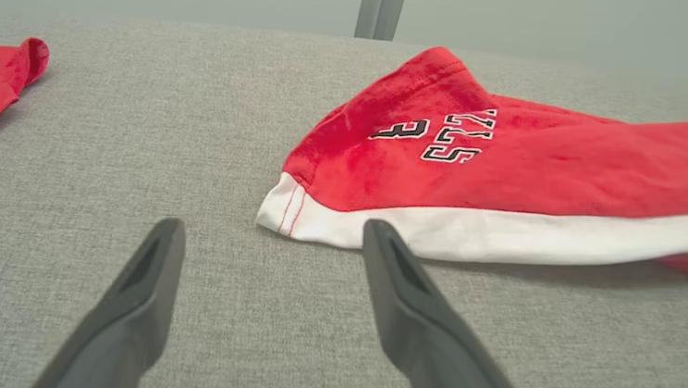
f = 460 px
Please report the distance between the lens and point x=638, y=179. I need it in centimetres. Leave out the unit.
22.3
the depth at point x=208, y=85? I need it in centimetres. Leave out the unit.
29.0
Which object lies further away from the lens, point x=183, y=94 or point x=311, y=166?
point x=183, y=94
